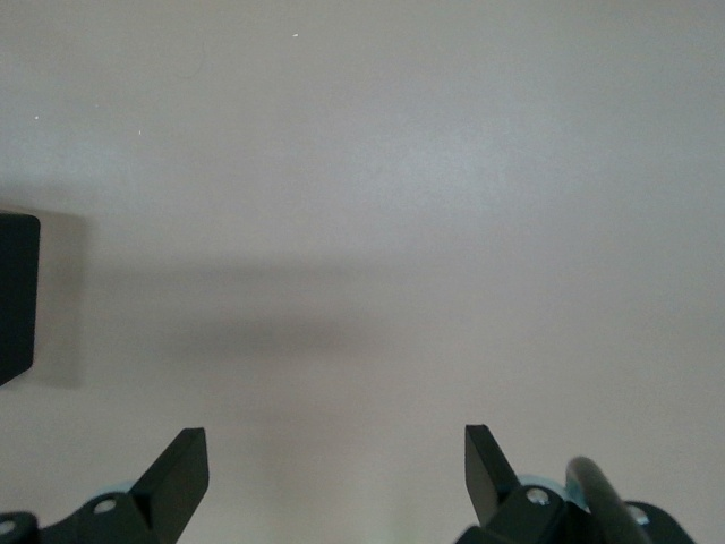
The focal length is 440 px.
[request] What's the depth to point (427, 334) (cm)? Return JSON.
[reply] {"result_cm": 61.1}
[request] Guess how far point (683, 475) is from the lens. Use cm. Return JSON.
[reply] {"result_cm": 63.0}
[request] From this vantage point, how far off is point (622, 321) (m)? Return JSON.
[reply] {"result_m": 0.599}
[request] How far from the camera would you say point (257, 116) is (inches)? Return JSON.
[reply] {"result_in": 22.6}
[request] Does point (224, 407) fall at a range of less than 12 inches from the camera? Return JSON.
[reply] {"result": false}
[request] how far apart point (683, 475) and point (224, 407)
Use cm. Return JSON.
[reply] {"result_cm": 67.4}
